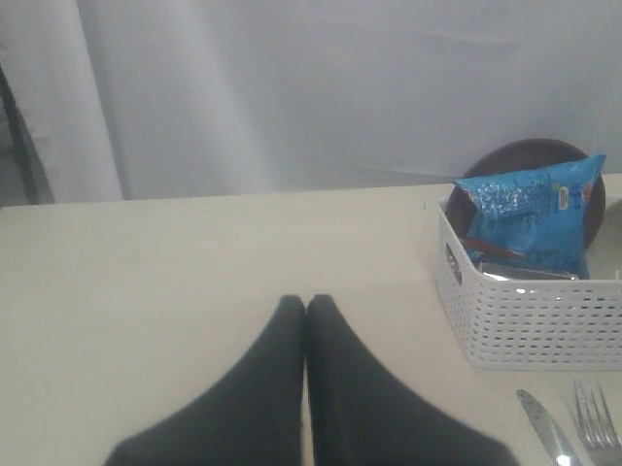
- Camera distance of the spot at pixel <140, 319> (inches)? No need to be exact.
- 17 in
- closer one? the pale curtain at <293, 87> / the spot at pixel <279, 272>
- the spot at pixel <279, 272>
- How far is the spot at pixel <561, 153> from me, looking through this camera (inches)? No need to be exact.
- 16 in
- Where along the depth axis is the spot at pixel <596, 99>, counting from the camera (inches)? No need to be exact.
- 33 in
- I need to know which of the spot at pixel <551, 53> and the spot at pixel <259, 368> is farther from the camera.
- the spot at pixel <551, 53>
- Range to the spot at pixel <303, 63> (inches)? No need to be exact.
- 30 in
